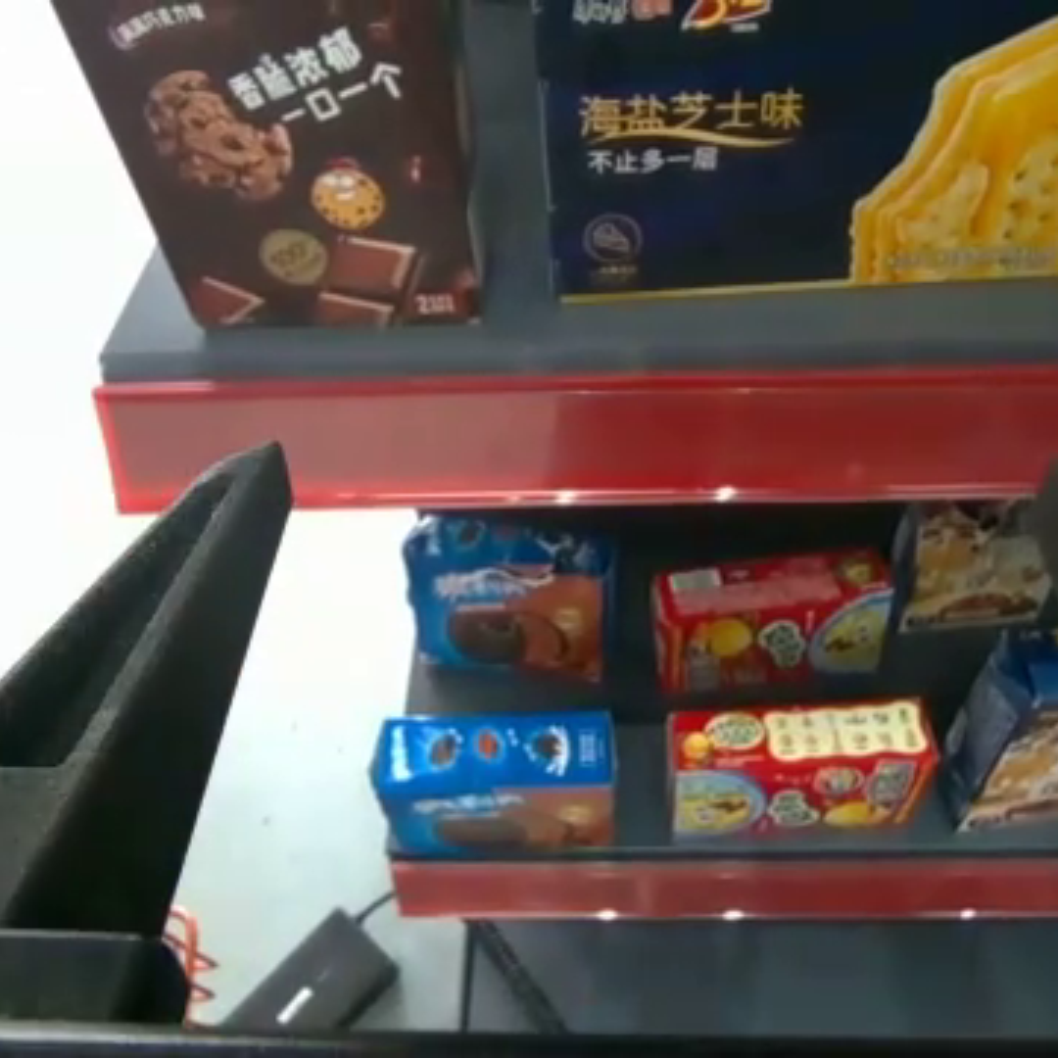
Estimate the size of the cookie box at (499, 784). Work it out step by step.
Physical size ~ 13.1 cm
Edges: (374, 784), (612, 784)
Size in pixels = 612 - 374 = 238 px
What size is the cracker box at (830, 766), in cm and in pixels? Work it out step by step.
Physical size ~ 14.5 cm
Edges: (674, 775), (935, 761)
Size in pixels = sqrt((935 - 674)**2 + (775 - 761)**2) = 261 px
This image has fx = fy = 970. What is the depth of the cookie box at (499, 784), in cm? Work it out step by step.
Distance from the camera = focal length * physical size / size in pixels = 970 * 13.1 / 238 = 53.4 cm
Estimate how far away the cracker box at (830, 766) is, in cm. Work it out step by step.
Distance from the camera = focal length * physical size / size in pixels = 970 * 14.5 / 261 = 53.9 cm
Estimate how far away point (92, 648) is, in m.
0.092
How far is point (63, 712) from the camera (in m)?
0.087
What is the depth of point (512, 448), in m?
0.286
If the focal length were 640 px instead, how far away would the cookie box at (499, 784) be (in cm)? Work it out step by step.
Distance from the camera = focal length * physical size / size in pixels = 640 * 13.1 / 238 = 35.2 cm
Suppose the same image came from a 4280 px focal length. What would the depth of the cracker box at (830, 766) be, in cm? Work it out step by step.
Distance from the camera = focal length * physical size / size in pixels = 4280 * 14.5 / 261 = 237.8 cm
